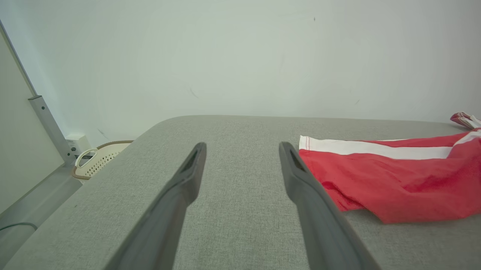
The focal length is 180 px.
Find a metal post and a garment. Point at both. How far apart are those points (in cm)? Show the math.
Metal post: pixel (49, 128), depth: about 69.2 cm
Garment: pixel (395, 180), depth: about 20.9 cm
Offset in the image plane: about 92.9 cm
Depth offset = 69.2 - 20.9 = 48.3 cm
Straight-line distance = sqrt(offset in the image plane^2 + depth offset^2) = sqrt(92.9^2 + 48.3^2) = 104.7 cm
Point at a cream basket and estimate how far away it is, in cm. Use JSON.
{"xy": [94, 162], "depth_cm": 71.4}
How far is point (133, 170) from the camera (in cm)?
30.5
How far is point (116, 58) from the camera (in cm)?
62.2
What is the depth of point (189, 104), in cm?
65.2
